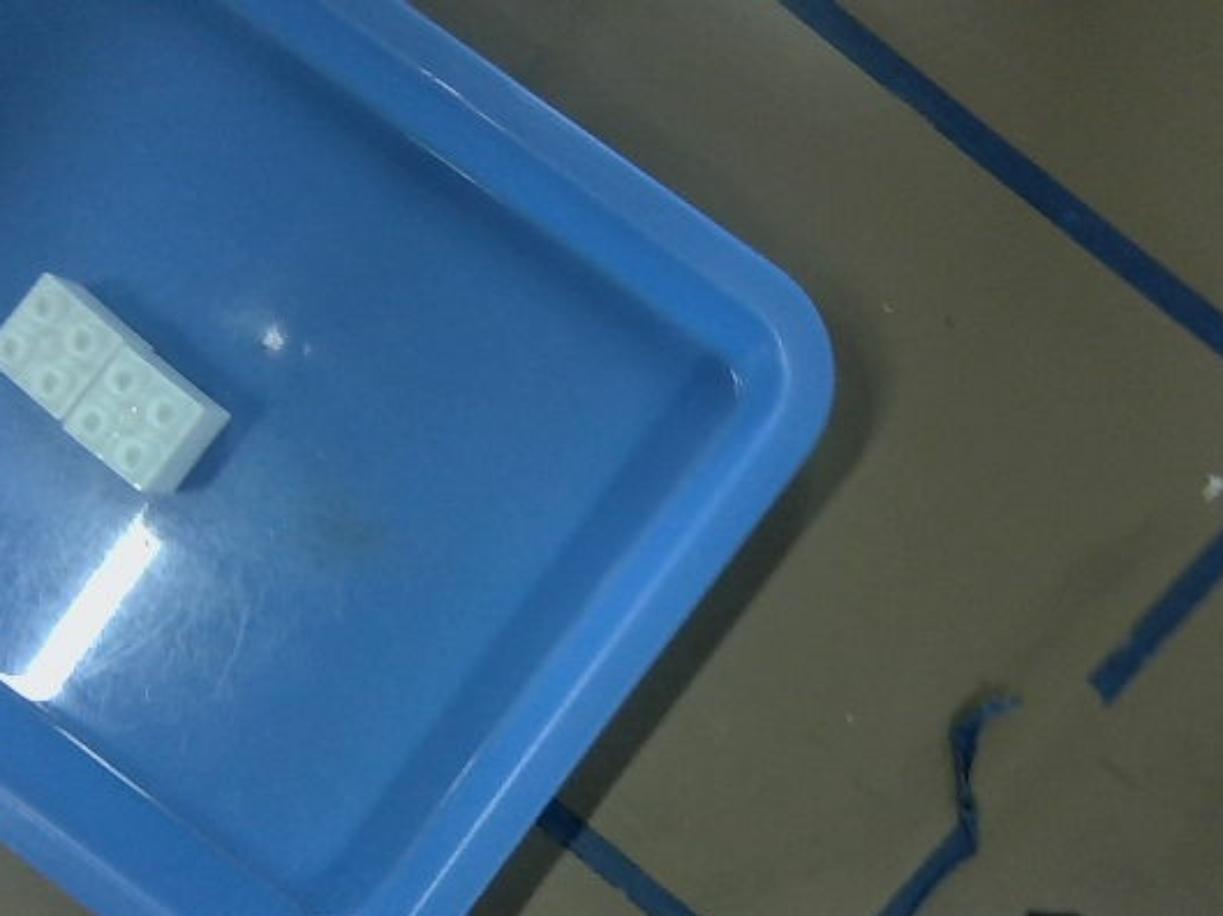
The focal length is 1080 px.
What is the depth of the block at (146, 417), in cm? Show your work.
Real span: about 3.5 cm
Edge pixels: (108, 466), (180, 376)
Apparent span = sqrt((180 - 108)^2 + (466 - 376)^2) = 115 px
Distance = focal length * real span / apparent span = 1080 * 3.5 / 115 = 32.9 cm
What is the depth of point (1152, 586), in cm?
31.5
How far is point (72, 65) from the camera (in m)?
0.338
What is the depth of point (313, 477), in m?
0.336
